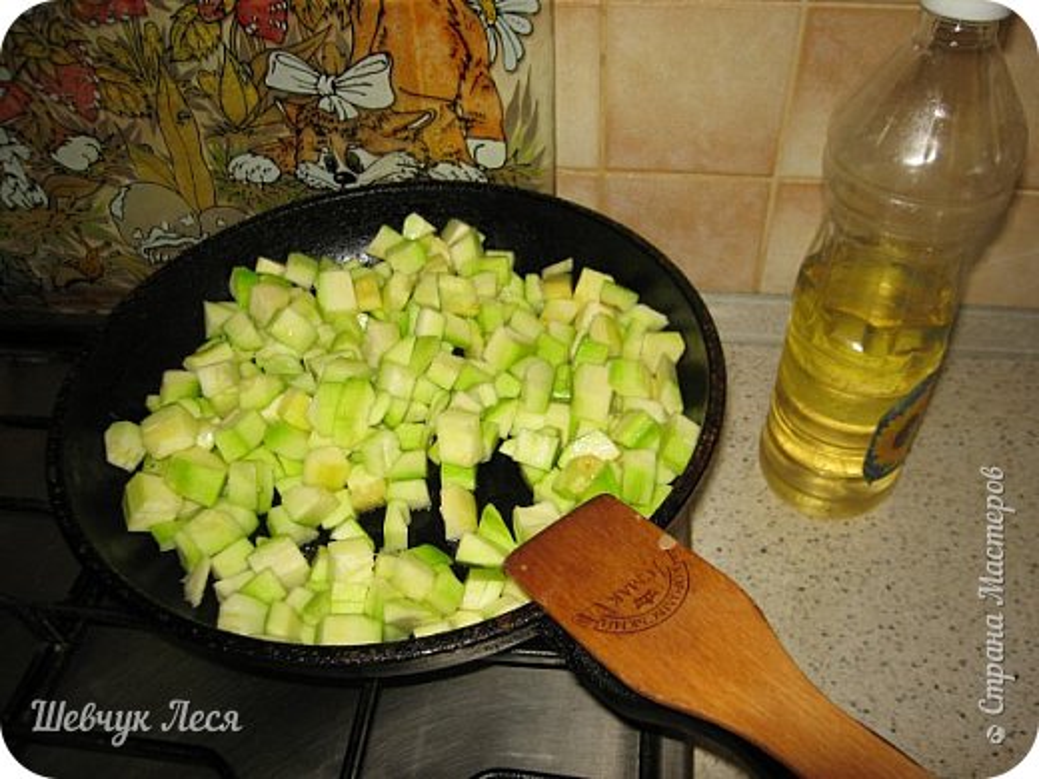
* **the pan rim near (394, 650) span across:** 22.9 cm
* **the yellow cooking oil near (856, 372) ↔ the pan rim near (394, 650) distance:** 21.5 cm
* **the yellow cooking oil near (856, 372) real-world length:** 11.4 cm
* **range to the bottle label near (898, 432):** 51.9 cm
